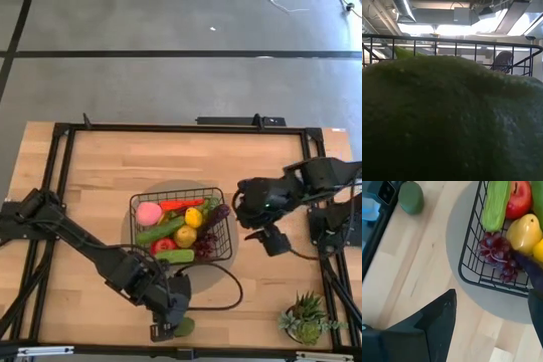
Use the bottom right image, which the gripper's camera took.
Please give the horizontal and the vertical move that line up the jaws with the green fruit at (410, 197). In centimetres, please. Left by 15cm and up by 8cm
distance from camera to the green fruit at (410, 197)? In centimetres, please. ~36cm
